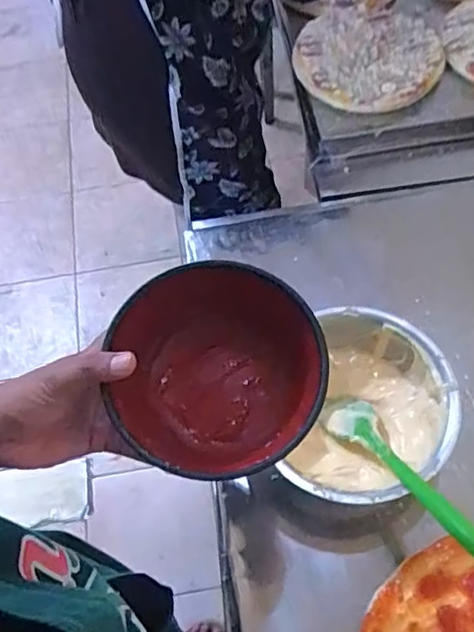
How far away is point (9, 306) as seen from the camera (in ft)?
5.722

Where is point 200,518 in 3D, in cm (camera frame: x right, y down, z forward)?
(-8.4, 48.7, 135.4)

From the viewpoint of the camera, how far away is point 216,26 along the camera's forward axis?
0.816 m

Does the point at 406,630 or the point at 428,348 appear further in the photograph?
the point at 428,348

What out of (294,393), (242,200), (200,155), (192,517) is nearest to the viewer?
(294,393)

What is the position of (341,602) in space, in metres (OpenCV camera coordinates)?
(0.105, 0.289, 0.554)

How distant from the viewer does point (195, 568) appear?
51.34 inches

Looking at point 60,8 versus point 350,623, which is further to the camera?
point 60,8

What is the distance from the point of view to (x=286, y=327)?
1.461ft

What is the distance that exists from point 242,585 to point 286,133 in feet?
5.422

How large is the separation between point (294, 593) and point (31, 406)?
0.339m

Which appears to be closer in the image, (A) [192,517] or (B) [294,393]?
(B) [294,393]

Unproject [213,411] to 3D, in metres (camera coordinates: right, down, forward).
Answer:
(-0.016, 0.073, 0.434)

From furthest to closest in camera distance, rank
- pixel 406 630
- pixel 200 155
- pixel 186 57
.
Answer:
pixel 200 155 > pixel 186 57 > pixel 406 630

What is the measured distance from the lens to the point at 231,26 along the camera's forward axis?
834 millimetres

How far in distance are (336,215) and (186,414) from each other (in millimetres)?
415

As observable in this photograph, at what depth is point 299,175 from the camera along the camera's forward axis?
74.07 inches

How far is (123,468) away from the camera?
4.692 ft

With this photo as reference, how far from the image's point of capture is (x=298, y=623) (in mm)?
556

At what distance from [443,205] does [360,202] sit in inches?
4.69

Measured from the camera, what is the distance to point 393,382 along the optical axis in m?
0.606

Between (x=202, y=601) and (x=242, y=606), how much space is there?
83.2 centimetres

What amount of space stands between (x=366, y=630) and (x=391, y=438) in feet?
0.596
